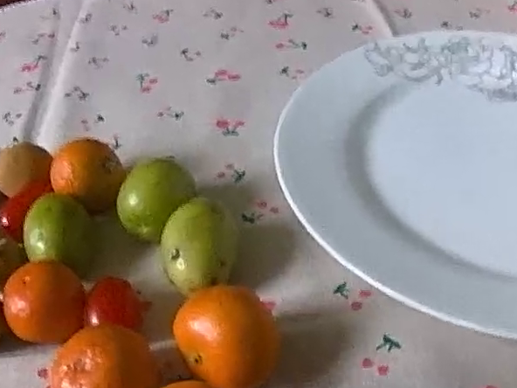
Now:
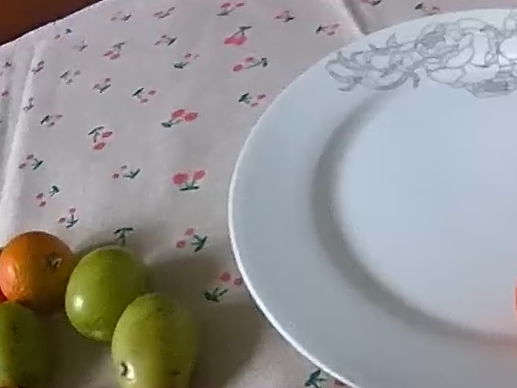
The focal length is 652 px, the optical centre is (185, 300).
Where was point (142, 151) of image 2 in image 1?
[187, 98]
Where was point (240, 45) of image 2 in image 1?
[282, 29]
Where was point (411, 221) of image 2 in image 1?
[430, 182]
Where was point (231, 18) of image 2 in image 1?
[275, 6]
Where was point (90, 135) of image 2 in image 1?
[136, 79]
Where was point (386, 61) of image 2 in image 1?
[416, 58]
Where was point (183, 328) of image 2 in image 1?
[231, 230]
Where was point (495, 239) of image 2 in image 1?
[500, 205]
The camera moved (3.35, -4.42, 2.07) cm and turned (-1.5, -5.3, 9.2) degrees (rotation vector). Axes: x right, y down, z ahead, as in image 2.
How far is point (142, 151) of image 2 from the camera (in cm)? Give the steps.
Match in image 1: (187, 98)
Lens distortion: too large to triangulate
Estimated depth ≈ 30.1 cm
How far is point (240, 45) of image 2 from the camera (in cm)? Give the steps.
Match in image 1: (282, 29)
Lens distortion: too large to triangulate
Estimated depth ≈ 32.9 cm
